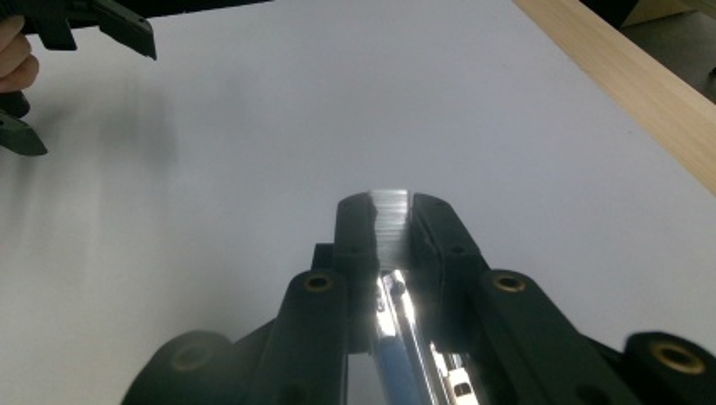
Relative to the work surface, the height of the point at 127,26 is 0.082 meters.
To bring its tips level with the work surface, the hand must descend 0.098 meters.
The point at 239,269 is 0.000 meters above the work surface.
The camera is 0.195 meters above the work surface.
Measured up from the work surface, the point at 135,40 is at 0.073 meters.
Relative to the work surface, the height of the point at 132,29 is 0.081 meters.
